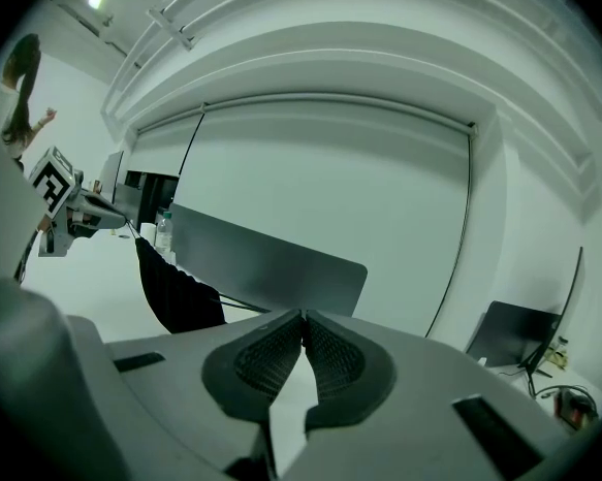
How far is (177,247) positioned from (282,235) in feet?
1.508

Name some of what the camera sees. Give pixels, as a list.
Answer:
- cord (238,305)
- bag (179,287)

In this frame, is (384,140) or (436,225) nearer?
(436,225)

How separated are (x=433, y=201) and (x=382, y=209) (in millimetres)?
232

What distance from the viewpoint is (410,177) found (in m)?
0.550

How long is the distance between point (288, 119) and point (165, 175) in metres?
1.152

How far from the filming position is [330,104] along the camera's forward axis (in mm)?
640

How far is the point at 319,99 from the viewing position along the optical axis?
647mm

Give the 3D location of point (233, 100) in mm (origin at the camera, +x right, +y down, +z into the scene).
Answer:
(-466, -941, 797)

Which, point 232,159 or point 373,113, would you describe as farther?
point 232,159

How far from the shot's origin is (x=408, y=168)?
0.551 meters

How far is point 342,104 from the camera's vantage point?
0.624 meters

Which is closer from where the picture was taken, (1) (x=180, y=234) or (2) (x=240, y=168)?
(1) (x=180, y=234)

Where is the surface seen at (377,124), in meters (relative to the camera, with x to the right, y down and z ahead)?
(0.354, -0.544, 0.580)

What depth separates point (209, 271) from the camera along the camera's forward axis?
0.506m

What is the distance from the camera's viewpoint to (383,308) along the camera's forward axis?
0.592 m

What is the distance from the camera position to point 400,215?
0.569 m

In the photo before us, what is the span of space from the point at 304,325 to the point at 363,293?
59.9 cm
